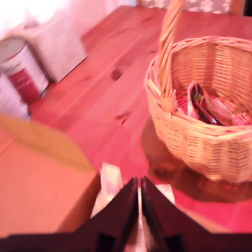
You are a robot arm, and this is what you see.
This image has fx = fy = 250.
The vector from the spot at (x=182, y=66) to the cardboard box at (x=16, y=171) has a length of 32 cm.
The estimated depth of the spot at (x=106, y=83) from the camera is 58 cm.
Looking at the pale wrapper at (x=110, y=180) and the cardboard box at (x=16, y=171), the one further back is the cardboard box.
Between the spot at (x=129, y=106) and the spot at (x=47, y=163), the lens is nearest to the spot at (x=47, y=163).
